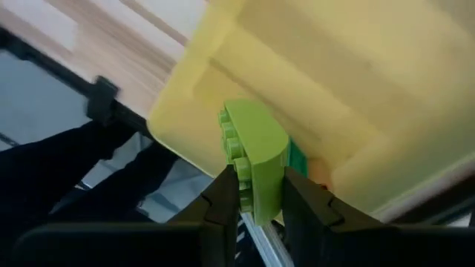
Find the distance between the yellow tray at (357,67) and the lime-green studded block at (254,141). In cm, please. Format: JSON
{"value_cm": 15.1}
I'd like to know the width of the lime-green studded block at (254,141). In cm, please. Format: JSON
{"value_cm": 2.0}
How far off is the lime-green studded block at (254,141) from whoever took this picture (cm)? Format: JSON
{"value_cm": 9.4}
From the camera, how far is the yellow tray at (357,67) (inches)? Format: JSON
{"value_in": 7.8}
